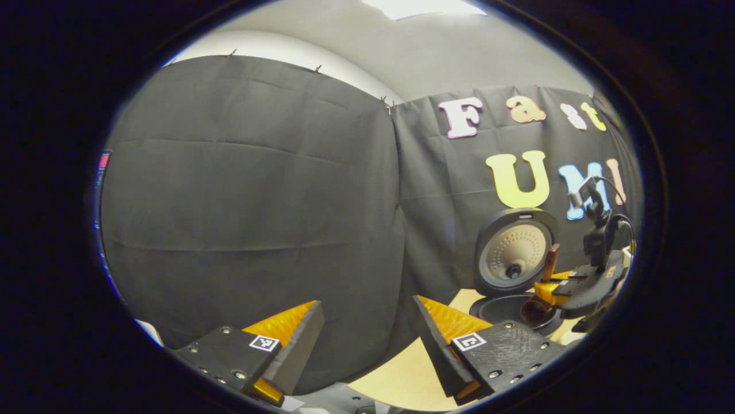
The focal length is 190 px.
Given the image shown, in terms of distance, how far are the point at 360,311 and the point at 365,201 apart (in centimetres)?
63.4

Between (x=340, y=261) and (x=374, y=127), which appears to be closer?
(x=340, y=261)

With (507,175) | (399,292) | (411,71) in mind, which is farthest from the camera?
(411,71)

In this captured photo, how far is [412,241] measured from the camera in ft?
3.333

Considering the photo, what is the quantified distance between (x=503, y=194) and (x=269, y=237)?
1.060m

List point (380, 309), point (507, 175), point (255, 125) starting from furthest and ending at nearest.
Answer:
1. point (380, 309)
2. point (507, 175)
3. point (255, 125)

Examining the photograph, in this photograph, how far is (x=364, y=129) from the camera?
1.036 meters

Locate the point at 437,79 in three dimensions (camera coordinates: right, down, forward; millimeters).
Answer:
(1122, -2369, 2117)

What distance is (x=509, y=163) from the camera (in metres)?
0.728

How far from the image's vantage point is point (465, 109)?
0.925 meters

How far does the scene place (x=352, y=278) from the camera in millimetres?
781

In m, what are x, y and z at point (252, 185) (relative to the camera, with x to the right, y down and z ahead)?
(-0.406, -0.090, 0.545)

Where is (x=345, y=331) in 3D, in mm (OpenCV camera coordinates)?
(-106, 665, 681)

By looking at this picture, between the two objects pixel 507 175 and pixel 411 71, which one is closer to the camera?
pixel 507 175

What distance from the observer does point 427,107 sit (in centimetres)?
108.5

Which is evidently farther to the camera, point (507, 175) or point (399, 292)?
point (399, 292)

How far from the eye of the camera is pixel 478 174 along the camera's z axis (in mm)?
846

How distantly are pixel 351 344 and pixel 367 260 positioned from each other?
1.727 ft

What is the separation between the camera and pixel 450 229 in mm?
902

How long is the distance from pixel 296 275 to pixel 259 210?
30.1 cm

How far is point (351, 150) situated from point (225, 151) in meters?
0.627

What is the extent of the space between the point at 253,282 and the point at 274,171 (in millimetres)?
467

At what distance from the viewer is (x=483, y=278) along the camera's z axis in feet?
1.258
